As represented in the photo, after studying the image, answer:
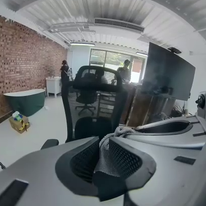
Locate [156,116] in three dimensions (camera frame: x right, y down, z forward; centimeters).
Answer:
(90.7, 24.3, 113.0)

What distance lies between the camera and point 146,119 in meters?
1.418

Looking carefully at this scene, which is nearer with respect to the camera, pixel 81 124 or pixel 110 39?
pixel 81 124

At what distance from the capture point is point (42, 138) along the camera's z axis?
1128 mm

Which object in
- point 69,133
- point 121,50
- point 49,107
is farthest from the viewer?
point 121,50

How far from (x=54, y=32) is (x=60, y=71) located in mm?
1916

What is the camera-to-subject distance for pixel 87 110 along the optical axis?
57.7 cm

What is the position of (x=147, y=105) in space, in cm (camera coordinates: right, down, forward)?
(85.1, 6.4, 133.1)

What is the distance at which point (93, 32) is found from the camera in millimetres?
1966

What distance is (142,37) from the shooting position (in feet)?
6.763

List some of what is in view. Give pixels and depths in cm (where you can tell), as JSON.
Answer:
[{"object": "chair backrest", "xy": [94, 101], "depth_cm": 55.9}, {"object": "cloth", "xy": [106, 154]}]

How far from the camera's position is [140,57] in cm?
375.4

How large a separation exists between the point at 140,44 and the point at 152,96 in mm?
3069

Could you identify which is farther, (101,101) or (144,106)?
(144,106)

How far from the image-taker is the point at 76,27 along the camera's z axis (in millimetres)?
1624

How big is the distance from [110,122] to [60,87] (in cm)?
317.6

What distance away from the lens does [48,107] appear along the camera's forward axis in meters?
2.119

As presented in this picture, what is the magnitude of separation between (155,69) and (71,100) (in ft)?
3.474
